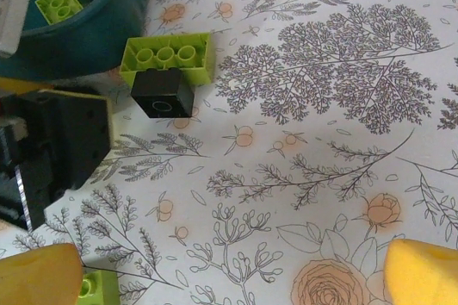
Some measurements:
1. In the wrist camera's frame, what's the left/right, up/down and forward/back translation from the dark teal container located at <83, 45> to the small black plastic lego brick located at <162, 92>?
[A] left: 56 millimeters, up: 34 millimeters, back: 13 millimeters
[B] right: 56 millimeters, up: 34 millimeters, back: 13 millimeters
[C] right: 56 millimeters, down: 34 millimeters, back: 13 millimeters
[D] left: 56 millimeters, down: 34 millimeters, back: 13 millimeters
C
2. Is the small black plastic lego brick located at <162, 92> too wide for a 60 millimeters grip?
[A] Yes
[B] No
B
